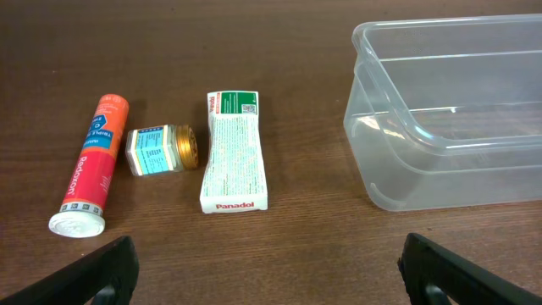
Relative to the jaws, the side-to-side position of the small gold-capped jar is 88mm left.
Looking down the gripper's axis, the fingertips are behind the small gold-capped jar by 129mm.
